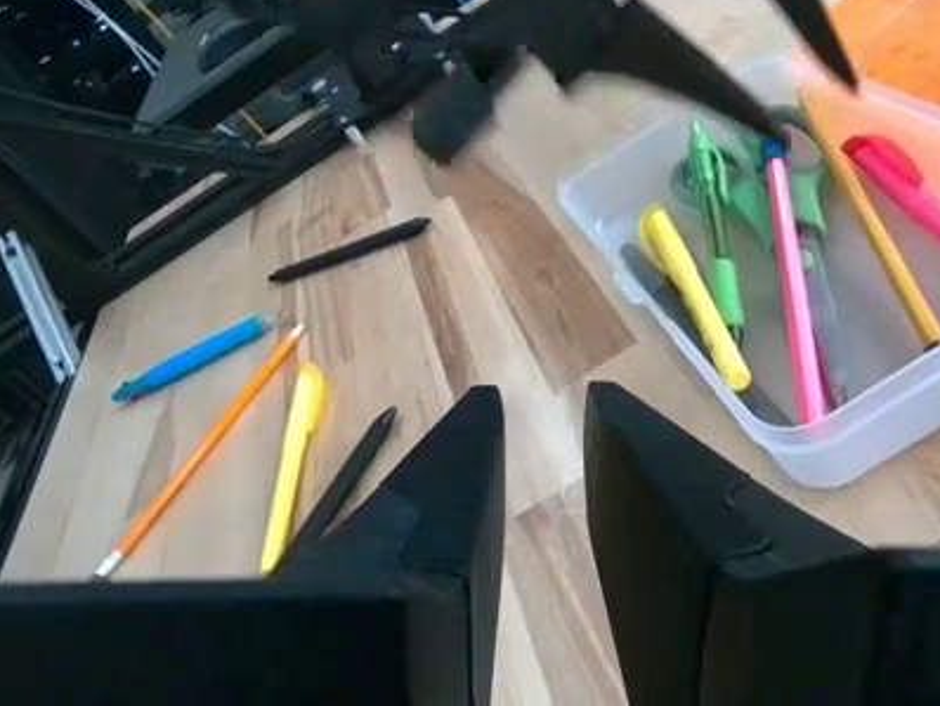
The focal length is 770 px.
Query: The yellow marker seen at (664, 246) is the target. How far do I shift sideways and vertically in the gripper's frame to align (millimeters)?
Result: The sideways and vertical offset from the gripper's axis to the yellow marker seen at (664, 246) is 79 millimeters to the right and 50 millimeters down.
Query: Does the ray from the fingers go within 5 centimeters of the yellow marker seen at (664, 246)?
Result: no
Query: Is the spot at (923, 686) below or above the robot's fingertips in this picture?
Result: The spot at (923, 686) appears below the robot's fingertips in the picture.
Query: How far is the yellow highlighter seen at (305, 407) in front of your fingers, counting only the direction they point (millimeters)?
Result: Roughly 270 millimeters ahead of the tips.
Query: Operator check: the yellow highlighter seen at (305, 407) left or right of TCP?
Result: The yellow highlighter seen at (305, 407)? left.
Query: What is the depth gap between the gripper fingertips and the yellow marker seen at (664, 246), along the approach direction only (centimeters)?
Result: Close to 23.2 centimeters.
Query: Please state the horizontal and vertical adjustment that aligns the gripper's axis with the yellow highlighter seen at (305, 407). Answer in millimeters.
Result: The gripper should go 98 millimeters to the left and 154 millimeters down.
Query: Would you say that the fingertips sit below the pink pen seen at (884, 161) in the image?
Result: Yes.
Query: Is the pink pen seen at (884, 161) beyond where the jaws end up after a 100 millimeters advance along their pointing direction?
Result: yes
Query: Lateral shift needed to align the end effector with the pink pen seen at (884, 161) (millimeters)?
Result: Roughly 161 millimeters to the right.
